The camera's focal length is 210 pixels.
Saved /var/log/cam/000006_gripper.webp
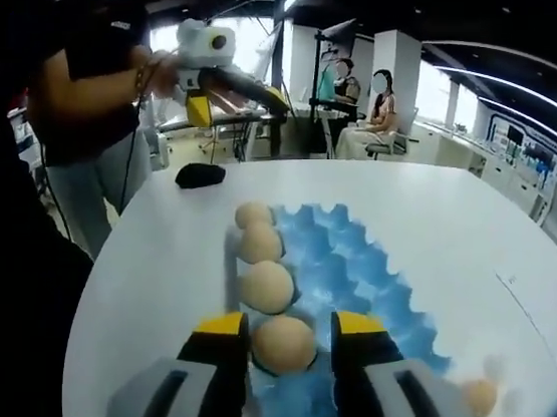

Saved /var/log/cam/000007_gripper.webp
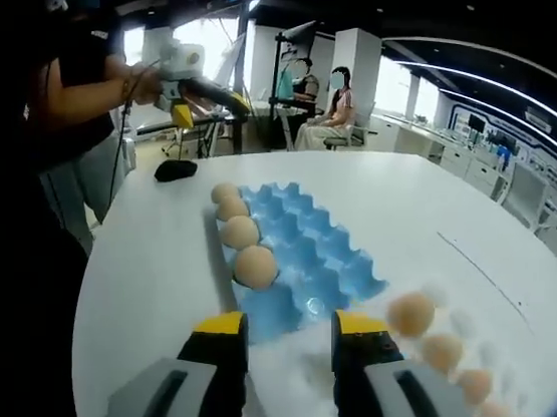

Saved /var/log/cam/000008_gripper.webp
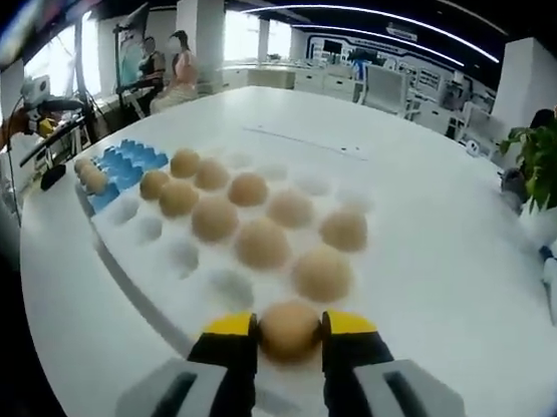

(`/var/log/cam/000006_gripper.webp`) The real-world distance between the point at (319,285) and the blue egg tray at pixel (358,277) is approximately 3.5 centimetres.
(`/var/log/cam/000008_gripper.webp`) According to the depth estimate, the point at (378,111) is 74.3 centimetres from the camera.
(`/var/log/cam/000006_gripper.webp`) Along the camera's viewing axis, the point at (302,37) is 324.7 centimetres out.
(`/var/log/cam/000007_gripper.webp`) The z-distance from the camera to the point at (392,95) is 468.9 centimetres.
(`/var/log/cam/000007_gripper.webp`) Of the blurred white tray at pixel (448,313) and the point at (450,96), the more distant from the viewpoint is the point at (450,96).
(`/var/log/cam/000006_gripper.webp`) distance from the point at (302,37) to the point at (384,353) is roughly 479.7 centimetres
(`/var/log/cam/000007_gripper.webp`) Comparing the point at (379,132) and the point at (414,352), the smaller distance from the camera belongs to the point at (414,352).
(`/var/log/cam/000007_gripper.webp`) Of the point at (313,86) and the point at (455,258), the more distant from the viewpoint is the point at (313,86).
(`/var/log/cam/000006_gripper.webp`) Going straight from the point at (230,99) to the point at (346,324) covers 31.7 centimetres.
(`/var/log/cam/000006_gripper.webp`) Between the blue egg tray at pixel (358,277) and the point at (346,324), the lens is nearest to the point at (346,324).
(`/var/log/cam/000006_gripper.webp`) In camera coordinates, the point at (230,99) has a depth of 28.7 centimetres.
